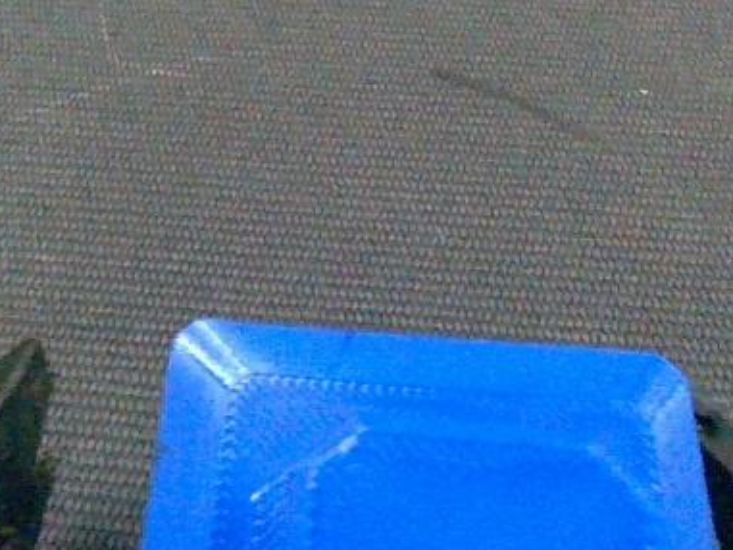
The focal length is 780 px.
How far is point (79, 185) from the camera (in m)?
0.153
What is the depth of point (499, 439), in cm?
7.0
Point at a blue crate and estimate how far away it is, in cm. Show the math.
Pixel: (358, 487)
Edges: (154, 482), (703, 482)
Size in the image = 703 − 154 = 549 px
Real size ≈ 4.9 cm
Distance = focal length × real size / size in the image = 780 × 4.9 / 549 = 7.0 cm
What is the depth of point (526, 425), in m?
0.070
